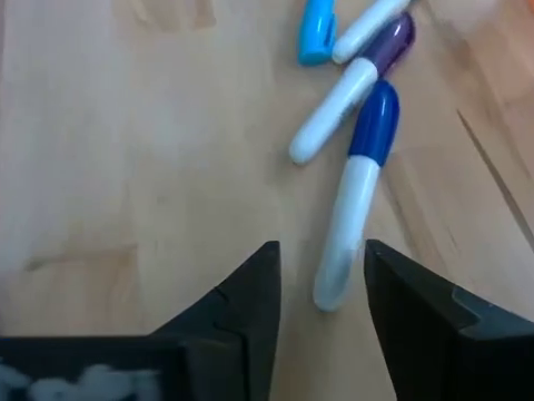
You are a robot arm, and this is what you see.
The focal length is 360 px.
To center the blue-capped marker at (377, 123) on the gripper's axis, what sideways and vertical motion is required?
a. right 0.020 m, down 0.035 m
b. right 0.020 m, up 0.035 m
b
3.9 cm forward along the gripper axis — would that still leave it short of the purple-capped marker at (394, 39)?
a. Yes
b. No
a
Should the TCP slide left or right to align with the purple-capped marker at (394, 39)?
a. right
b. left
a
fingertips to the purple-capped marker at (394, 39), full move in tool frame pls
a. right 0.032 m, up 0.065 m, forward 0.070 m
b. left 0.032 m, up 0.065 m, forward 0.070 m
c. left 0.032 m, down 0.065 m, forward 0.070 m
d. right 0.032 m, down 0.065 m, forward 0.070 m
a
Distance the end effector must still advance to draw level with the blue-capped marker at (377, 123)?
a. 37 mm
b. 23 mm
a
